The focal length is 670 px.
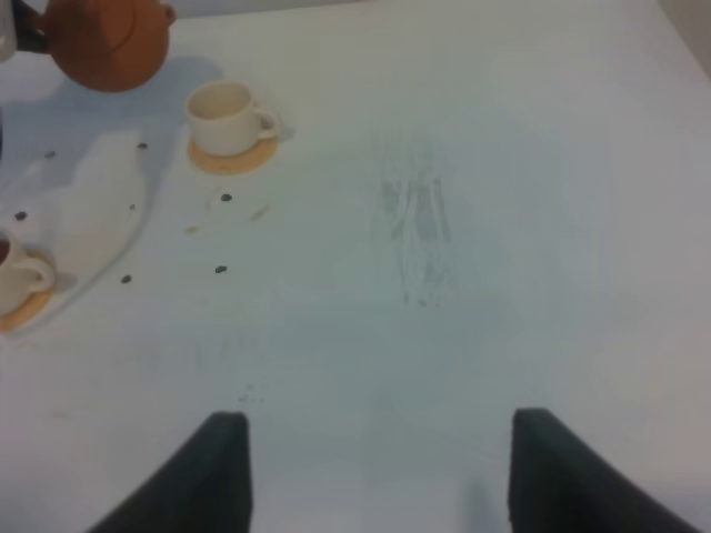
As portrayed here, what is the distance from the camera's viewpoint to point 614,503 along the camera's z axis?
0.09 meters

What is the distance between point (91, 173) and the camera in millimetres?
550

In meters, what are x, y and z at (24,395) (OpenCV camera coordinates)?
(-0.204, 0.078, 0.419)

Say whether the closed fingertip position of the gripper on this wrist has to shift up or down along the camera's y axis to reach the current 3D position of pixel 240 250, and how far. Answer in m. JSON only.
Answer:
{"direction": "up", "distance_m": 0.043}

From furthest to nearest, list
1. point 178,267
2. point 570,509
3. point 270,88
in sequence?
point 270,88, point 178,267, point 570,509

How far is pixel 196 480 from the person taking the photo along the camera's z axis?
0.300 feet

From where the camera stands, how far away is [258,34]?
0.67 metres

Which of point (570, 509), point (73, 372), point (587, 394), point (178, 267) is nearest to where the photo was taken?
point (570, 509)

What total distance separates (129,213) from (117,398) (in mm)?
162

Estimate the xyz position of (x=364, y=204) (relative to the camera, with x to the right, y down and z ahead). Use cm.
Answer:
(0.5, -4.8, 50.6)

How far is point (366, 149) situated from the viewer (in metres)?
0.55

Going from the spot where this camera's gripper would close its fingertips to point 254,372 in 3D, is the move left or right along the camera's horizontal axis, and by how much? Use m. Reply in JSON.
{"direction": "left", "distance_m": 0.066}

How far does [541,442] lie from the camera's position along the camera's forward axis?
0.10m

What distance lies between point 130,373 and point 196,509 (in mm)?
359

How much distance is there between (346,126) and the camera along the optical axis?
0.57 meters

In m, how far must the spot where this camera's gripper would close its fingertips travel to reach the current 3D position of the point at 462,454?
0.27

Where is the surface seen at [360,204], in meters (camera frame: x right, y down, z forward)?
(0.002, -0.048, 0.506)

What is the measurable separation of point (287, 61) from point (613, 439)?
440 millimetres

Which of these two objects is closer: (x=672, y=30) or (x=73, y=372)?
(x=73, y=372)

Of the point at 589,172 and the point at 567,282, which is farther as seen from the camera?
the point at 589,172

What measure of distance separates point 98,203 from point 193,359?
0.575 ft

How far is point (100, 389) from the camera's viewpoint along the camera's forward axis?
0.42m

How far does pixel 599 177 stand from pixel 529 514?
0.44 m

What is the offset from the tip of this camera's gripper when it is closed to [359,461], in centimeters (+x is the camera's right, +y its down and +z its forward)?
(-0.2, 7.7, 25.4)

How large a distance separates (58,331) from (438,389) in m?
0.25

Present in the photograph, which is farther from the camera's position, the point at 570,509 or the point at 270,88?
the point at 270,88

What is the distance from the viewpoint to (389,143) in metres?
0.55
